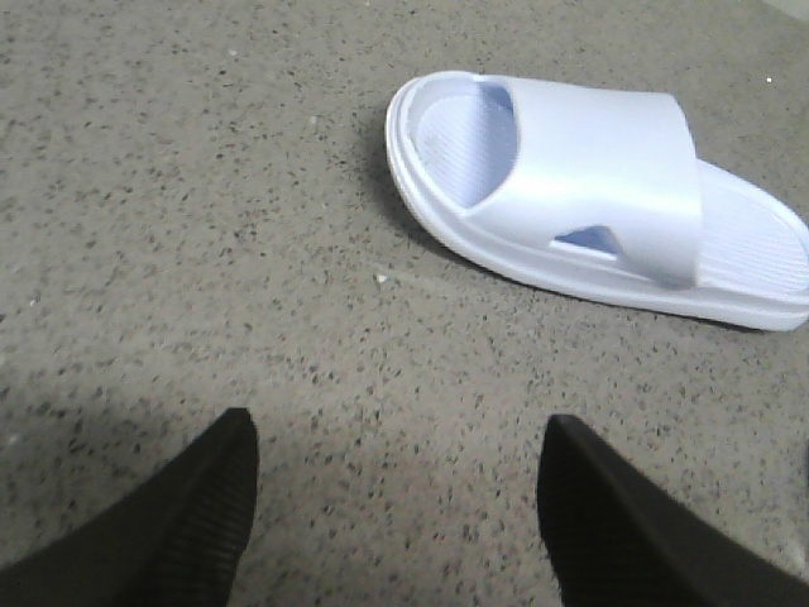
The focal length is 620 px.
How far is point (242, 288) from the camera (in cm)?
21.7
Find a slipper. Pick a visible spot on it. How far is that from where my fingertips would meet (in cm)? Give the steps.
Where the fingertips would meet: pixel (403, 455), depth ~ 11.6 cm
Slipper: pixel (574, 190), depth ~ 24.2 cm
Ahead = object depth - fingertip depth = 24.2 - 11.6 = 12.6 cm
Right of the fingertips ~ 6.6 cm
Down from the fingertips ~ -6.7 cm
Straight-line distance = sqrt(ahead**2 + right**2 + down**2) = sqrt(12.6**2 + 6.6**2 + (-6.7)**2) = 15.7 cm
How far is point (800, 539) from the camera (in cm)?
26.7
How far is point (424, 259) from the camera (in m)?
0.255
